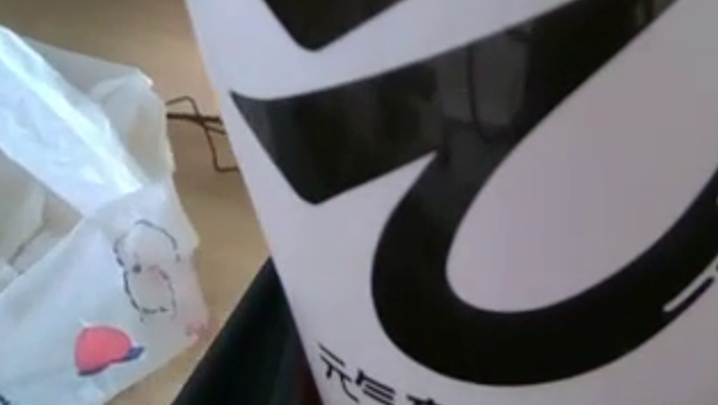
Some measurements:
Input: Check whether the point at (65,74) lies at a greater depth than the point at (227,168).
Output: No.
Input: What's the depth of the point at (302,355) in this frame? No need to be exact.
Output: That's 4 inches.
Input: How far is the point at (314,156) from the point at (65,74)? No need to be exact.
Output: That's roughly 19 inches.
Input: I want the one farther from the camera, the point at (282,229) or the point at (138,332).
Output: the point at (138,332)
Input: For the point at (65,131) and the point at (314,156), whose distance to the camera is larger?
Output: Farther: the point at (65,131)
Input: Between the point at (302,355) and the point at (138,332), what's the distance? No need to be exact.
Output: About 13 inches apart.
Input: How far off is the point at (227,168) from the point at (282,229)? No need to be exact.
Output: Around 25 inches.
